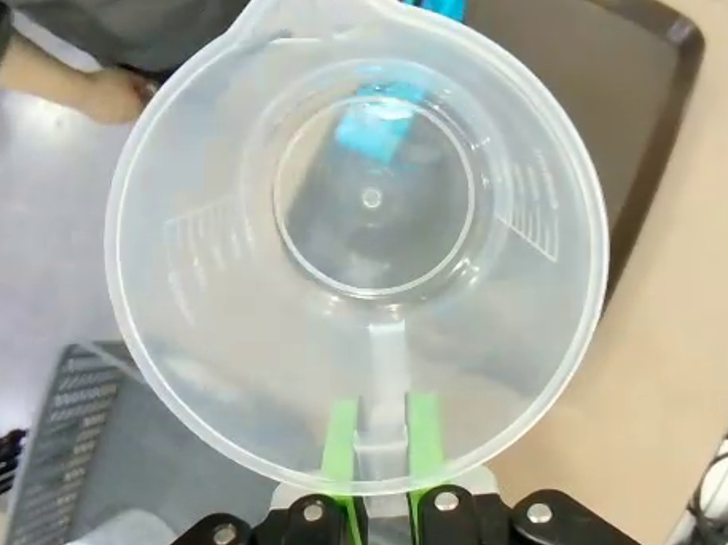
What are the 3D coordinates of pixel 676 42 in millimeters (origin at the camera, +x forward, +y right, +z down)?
(483, 310, -226)

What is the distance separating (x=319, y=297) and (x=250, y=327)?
0.096 feet

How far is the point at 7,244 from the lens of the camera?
160.7 cm

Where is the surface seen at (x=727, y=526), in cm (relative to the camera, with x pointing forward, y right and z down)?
(57.5, 45.9, 31.4)

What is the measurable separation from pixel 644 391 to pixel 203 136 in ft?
1.630

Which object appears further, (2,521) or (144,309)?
(2,521)

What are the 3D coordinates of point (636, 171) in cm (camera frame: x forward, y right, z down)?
(48.8, 25.1, -9.3)

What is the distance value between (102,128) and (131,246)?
5.544ft

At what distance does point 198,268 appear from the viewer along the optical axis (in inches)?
5.08

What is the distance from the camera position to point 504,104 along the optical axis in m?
0.109

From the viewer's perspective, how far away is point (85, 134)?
157.5cm

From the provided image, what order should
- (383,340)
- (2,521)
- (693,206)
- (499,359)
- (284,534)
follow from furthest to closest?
(2,521) > (693,206) > (383,340) > (499,359) > (284,534)

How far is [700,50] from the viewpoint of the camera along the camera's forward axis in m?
0.458

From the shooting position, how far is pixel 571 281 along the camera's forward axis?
0.108 meters

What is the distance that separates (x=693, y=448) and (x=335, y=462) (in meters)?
0.508

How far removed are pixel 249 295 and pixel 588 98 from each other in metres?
0.458

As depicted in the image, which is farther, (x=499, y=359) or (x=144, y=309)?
(x=499, y=359)

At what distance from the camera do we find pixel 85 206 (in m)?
1.567

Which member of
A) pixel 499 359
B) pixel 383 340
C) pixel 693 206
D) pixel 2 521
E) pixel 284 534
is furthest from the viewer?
pixel 2 521

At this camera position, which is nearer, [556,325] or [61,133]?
[556,325]

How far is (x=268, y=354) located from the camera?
5.51 inches

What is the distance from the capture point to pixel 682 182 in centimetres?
48.8

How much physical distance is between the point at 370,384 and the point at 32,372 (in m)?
1.797
